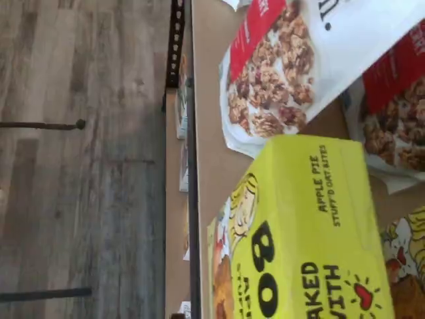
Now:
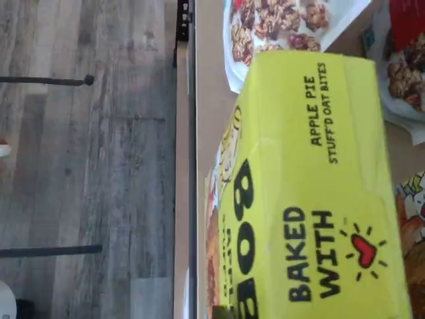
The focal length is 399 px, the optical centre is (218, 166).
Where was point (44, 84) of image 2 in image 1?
[36, 129]
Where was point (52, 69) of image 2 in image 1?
[45, 115]
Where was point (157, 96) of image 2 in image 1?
[146, 139]
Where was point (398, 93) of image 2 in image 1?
[374, 150]
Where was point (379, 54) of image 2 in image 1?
[356, 116]
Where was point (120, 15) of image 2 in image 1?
[111, 63]
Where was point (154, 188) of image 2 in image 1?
[144, 229]
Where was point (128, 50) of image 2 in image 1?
[119, 96]
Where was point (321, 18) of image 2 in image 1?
[306, 95]
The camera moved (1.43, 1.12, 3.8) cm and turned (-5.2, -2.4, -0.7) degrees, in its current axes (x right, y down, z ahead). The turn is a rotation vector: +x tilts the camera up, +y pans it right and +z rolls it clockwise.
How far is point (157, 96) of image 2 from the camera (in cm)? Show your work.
Match in image 1: (146, 139)
Lens distortion: small
With the camera's turn undone = (146, 139) rotated by (5.2, 2.4, 0.7) degrees = (163, 102)
Parallax in x = 163 - 157 = 6 px, too small to triangulate
Estimated depth ≈ 114.1 cm
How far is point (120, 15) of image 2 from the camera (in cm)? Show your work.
Match in image 1: (111, 63)
Lens distortion: small
With the camera's turn undone = (111, 63) rotated by (5.2, 2.4, 0.7) degrees = (127, 23)
Parallax in y = 23 - 15 = 8 px, too small to triangulate
Estimated depth ≈ 123.0 cm
